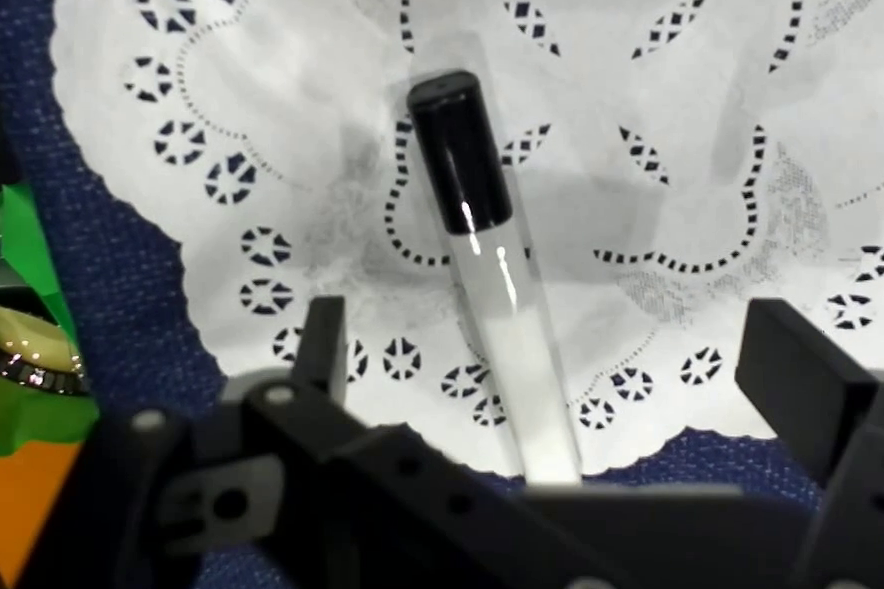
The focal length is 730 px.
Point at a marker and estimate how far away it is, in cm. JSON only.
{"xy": [444, 101], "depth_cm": 15.9}
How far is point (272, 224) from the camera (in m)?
0.181
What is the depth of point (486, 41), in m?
0.169
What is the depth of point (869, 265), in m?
0.204
